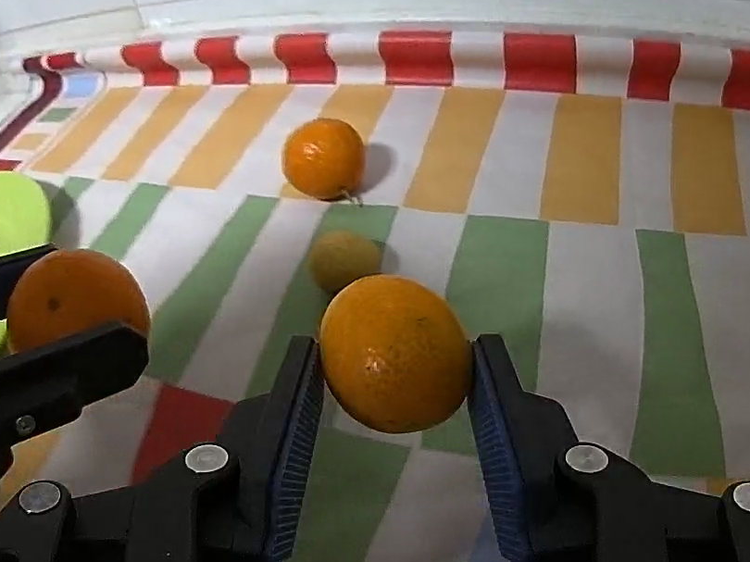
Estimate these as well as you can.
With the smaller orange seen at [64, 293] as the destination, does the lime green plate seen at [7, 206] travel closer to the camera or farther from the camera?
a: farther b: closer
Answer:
b: closer
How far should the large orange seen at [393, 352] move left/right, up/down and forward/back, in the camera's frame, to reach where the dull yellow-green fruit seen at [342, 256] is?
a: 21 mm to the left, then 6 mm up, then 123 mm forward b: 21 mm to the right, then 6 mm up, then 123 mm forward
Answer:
a: 21 mm to the left, then 6 mm up, then 123 mm forward
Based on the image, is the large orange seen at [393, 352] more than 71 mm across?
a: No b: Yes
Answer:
a: No
